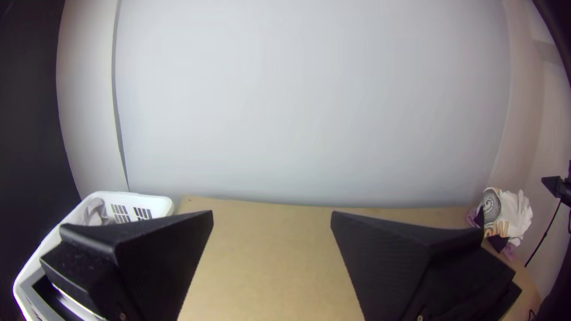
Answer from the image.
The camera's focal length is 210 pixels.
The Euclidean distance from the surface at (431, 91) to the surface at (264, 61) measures 584 millimetres.
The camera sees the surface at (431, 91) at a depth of 524 millimetres.
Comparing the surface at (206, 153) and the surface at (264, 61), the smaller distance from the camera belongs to the surface at (264, 61).
